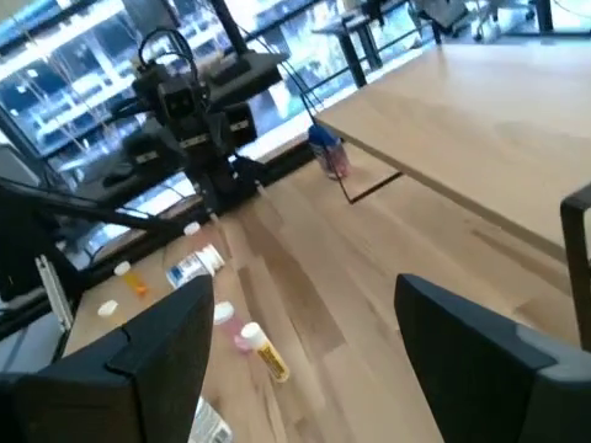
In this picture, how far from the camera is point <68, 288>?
It's about 29.5 inches away.
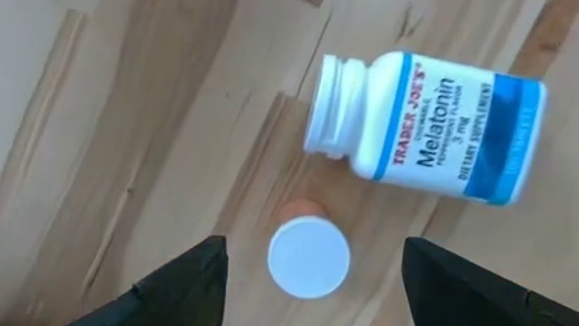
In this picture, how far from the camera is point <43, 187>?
It's about 7.5 inches away.
